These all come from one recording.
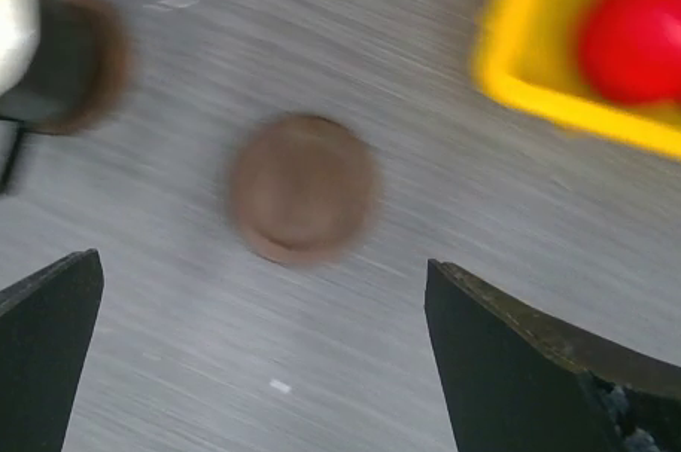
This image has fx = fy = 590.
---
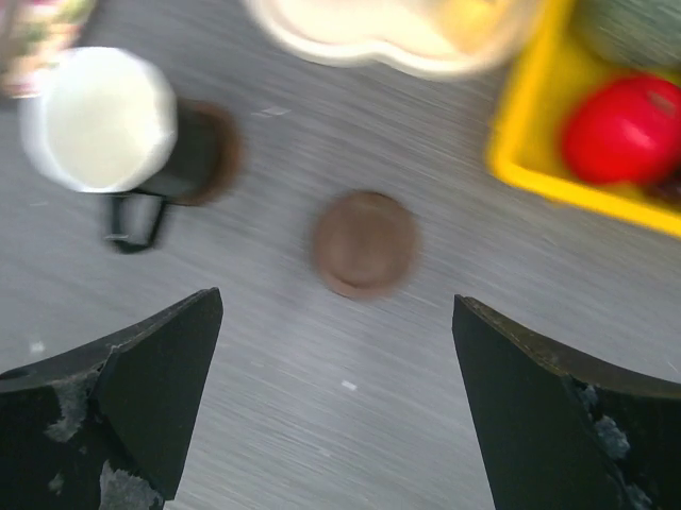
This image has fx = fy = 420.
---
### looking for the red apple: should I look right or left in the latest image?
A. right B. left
A.

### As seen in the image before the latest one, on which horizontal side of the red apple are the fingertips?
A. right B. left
B.

